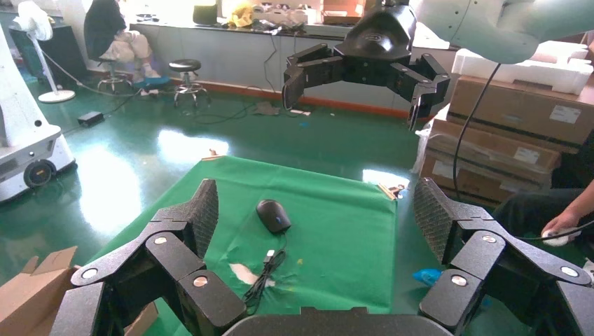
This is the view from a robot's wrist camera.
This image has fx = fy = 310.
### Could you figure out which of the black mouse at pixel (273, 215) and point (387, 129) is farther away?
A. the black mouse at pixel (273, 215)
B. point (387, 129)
B

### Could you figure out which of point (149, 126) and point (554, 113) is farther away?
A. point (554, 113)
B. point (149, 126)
B

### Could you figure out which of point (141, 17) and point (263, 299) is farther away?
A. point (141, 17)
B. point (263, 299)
A

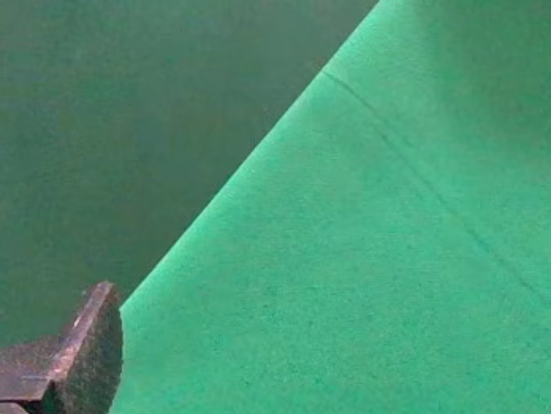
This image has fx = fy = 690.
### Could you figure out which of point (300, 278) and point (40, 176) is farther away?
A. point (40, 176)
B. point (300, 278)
A

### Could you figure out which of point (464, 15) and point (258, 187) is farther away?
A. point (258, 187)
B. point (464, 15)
A

